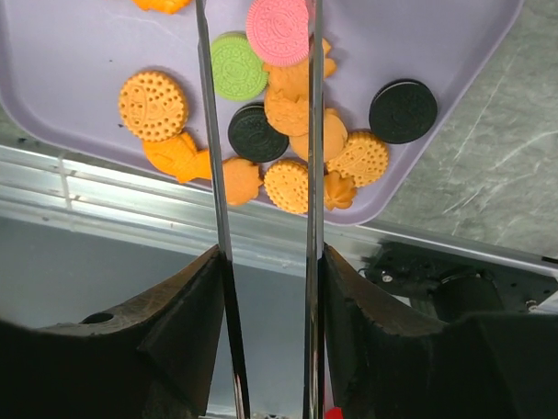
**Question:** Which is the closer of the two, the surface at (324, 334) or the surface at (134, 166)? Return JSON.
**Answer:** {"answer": "surface at (324, 334)"}

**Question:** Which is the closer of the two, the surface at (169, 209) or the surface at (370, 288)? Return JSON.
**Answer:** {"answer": "surface at (370, 288)"}

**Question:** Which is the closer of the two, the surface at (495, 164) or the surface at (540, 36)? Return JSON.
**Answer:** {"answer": "surface at (540, 36)"}

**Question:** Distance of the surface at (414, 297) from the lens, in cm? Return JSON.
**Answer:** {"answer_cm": 39.5}

